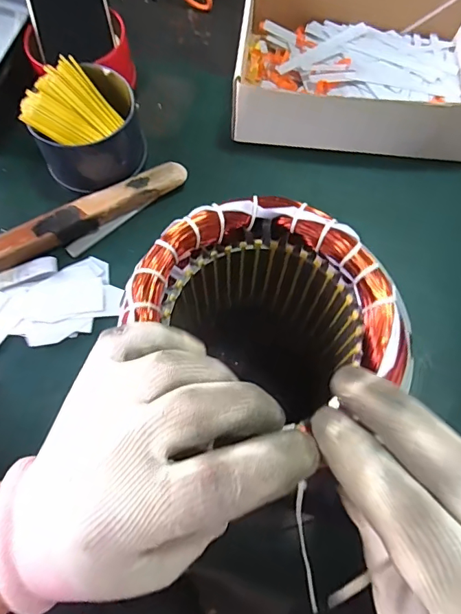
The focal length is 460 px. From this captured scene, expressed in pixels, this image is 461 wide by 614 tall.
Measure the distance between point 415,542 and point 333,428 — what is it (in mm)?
45

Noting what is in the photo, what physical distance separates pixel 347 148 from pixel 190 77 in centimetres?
21.0

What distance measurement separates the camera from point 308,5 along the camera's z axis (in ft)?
1.60

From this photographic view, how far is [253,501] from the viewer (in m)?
0.17

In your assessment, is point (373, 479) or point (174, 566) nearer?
point (373, 479)

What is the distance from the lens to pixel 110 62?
0.44 metres

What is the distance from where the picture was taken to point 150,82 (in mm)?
501

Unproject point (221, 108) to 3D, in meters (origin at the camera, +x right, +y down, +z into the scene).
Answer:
(-0.010, -0.220, 0.491)

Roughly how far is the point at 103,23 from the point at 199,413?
1.478ft

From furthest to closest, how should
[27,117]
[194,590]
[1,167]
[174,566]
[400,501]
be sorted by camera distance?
[194,590]
[1,167]
[27,117]
[174,566]
[400,501]

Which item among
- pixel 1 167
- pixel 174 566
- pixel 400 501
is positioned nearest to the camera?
pixel 400 501

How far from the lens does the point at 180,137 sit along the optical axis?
476mm

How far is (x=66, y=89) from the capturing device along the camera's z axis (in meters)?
0.41

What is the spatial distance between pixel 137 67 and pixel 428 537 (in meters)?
0.52

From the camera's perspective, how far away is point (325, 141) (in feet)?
1.41

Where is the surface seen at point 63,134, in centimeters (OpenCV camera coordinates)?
(-15.4, -15.9, 40.4)

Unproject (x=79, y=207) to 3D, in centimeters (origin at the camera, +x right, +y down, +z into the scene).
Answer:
(-14.1, -9.3, 41.6)

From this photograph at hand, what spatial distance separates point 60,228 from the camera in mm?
408

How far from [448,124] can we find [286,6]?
9.13 inches

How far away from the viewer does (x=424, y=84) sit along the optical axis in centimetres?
47.8

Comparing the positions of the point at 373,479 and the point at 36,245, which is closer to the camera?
the point at 373,479

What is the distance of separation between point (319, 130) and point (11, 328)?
0.33m

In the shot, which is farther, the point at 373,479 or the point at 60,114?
the point at 60,114
